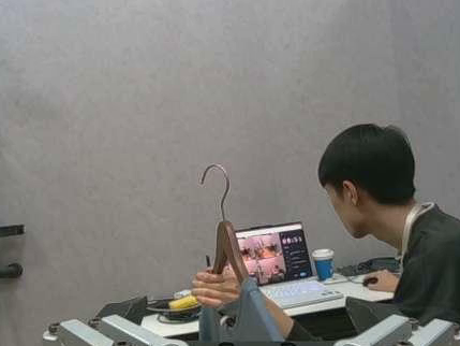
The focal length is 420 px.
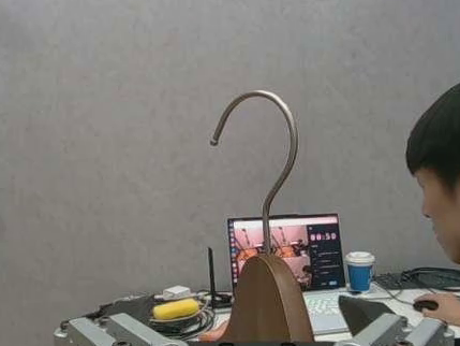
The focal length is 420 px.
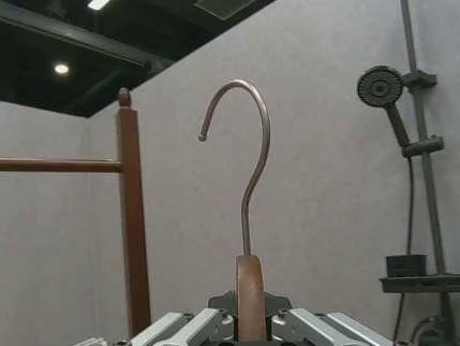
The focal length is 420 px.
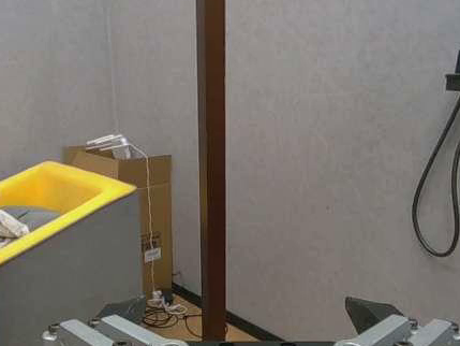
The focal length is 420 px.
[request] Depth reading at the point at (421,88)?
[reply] 0.99 meters
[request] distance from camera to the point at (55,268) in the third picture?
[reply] 2.12 meters
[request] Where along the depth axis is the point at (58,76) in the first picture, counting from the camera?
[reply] 1.73 meters
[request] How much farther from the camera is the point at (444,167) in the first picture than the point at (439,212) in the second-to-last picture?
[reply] 0.53 meters
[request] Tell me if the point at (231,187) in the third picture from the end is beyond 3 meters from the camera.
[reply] no
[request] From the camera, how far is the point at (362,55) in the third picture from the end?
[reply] 1.44 meters
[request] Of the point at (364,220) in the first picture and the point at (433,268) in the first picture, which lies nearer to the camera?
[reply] the point at (433,268) in the first picture
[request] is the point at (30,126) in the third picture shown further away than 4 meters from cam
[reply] no
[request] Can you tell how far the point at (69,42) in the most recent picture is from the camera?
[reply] 1.81 meters
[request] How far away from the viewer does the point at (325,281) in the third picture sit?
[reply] 1.33 meters
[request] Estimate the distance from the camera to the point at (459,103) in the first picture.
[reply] 1.57 meters
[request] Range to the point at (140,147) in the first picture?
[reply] 1.75 meters
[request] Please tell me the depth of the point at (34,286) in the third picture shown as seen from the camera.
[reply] 2.06 meters
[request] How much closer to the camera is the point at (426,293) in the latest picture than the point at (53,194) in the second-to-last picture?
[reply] 1.16 meters
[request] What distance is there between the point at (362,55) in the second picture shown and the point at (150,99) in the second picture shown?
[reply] 0.72 meters
